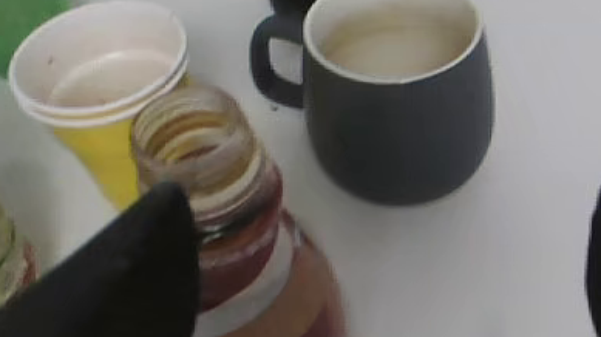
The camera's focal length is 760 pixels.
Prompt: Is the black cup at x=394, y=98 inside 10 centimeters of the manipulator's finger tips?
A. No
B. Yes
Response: A

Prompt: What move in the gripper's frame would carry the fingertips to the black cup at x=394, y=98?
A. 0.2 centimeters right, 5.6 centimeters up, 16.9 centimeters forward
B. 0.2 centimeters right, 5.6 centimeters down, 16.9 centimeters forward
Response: B

